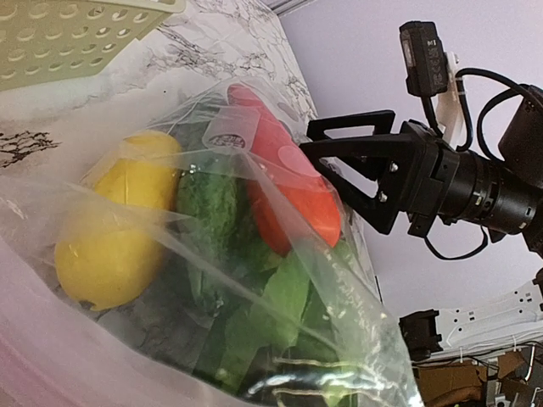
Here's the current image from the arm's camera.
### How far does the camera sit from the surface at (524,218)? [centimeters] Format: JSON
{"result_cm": 17.4}

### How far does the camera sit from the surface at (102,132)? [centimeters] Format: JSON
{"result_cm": 16.0}

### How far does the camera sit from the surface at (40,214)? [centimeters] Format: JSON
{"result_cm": 10.7}

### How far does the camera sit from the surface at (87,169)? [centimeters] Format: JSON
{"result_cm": 14.7}

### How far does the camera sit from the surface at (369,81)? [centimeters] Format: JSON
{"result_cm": 58.6}

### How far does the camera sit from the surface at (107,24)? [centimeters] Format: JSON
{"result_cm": 10.4}

